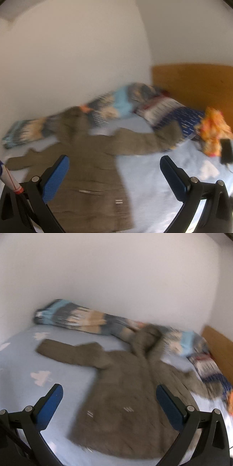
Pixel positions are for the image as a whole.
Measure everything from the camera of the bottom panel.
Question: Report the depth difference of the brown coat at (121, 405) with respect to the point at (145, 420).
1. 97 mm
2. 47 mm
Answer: 2

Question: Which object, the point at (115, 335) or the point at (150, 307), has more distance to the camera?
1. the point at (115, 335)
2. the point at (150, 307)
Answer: 2

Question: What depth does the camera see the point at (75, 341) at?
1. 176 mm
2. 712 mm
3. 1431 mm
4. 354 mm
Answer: 2

